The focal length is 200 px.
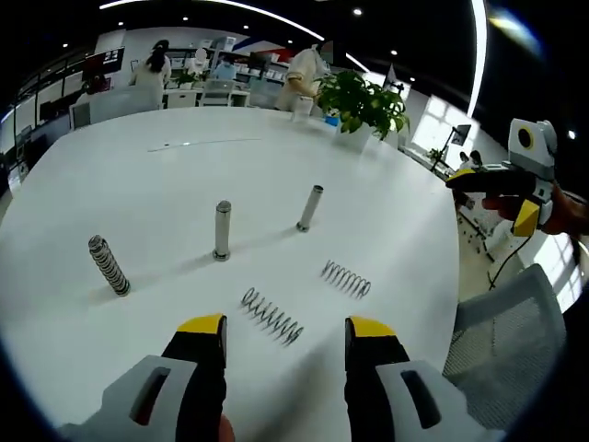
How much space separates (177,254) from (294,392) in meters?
0.15

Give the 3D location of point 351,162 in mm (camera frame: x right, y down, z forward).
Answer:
(186, -203, 546)

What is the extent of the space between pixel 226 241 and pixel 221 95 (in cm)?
301.4

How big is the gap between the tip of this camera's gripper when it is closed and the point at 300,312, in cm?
3.8

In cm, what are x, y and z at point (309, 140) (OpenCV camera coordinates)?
(6.8, -30.7, 62.0)

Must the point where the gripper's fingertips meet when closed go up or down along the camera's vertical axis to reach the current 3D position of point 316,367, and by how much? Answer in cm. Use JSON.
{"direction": "down", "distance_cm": 4.4}

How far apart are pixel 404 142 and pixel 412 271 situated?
350.6 centimetres

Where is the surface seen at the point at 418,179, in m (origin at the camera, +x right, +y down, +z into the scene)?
(0.628, -0.247, 0.779)

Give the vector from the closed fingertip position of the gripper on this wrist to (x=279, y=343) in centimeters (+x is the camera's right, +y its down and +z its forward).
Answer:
(-1.1, 2.6, 1.2)

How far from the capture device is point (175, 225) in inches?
7.29

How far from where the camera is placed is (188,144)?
35.8cm

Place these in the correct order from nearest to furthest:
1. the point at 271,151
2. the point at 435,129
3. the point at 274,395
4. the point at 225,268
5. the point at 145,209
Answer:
the point at 274,395 → the point at 225,268 → the point at 145,209 → the point at 271,151 → the point at 435,129

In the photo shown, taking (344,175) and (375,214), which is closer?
(375,214)

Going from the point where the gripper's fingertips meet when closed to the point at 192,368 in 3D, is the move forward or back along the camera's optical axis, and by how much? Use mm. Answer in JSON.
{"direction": "back", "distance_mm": 64}

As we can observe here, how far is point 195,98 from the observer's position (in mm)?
2018

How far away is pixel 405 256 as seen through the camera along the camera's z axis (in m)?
0.25

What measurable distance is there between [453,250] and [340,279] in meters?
0.35

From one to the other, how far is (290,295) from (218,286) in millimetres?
62

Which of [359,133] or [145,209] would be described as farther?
[359,133]

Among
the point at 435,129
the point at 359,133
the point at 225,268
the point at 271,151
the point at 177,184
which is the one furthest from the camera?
the point at 435,129

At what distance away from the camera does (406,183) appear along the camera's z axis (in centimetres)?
59.4

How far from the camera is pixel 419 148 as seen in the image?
409.5 centimetres

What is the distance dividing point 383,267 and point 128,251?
288mm

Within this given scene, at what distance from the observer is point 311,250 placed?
21.4cm

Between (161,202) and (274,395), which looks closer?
(274,395)

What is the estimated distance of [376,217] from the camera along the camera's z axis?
1.045ft

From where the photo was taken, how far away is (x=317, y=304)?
0.16 metres
